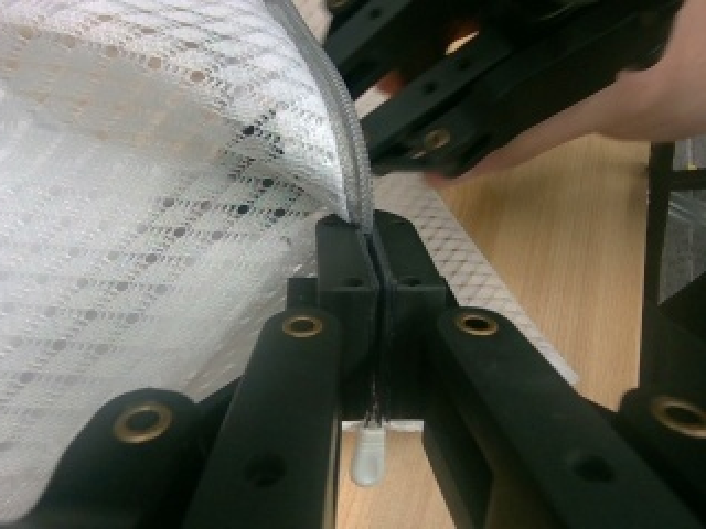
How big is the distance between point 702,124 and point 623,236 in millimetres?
103

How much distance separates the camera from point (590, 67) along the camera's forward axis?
12.5 centimetres

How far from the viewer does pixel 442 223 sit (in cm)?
23.4

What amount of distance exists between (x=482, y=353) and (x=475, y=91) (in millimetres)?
88

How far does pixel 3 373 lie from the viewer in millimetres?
153

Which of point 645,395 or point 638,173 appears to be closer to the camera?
point 645,395

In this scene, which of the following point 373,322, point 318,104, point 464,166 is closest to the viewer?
point 373,322

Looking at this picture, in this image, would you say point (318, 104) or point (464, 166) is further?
point (464, 166)

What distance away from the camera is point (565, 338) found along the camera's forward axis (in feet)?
0.74

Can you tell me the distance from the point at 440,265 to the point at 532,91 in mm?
107

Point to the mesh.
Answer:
[82, 221]

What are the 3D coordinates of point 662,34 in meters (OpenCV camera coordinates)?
(0.077, -0.057, 0.122)

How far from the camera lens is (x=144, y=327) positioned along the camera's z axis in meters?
0.16

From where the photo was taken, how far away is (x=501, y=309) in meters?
0.22

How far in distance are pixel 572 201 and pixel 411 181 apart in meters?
0.10

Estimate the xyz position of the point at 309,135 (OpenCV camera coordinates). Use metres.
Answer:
(-0.010, -0.030, 0.111)

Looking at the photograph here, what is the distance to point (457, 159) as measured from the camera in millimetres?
141

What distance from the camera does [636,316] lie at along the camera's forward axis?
0.24m
